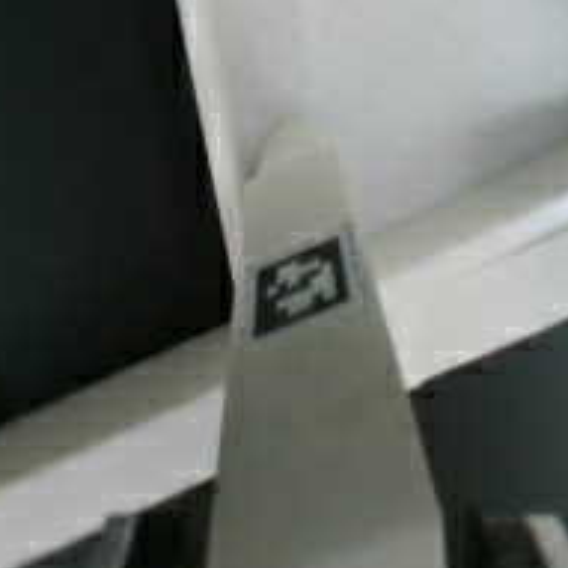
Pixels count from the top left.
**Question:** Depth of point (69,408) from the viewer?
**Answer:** approx. 7.8 inches

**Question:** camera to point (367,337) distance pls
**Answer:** approx. 3.3 inches

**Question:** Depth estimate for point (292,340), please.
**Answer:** approx. 3.5 inches

